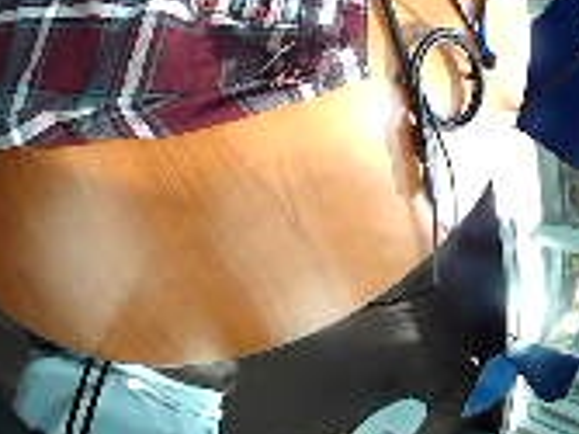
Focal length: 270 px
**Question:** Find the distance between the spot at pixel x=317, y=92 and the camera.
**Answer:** around 17.7 cm

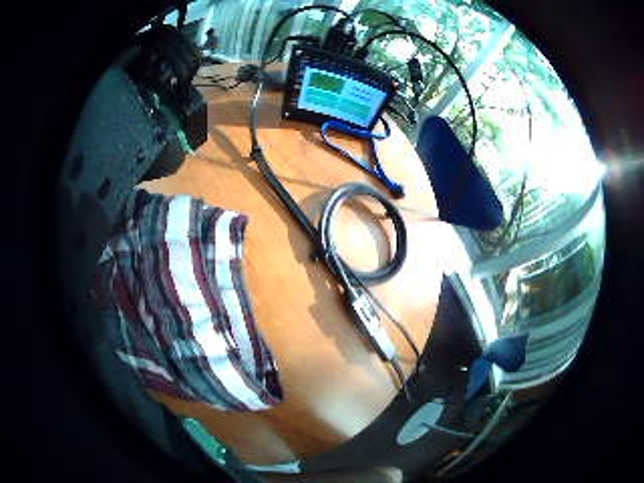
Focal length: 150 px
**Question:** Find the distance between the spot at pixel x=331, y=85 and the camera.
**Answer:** around 14.6 cm

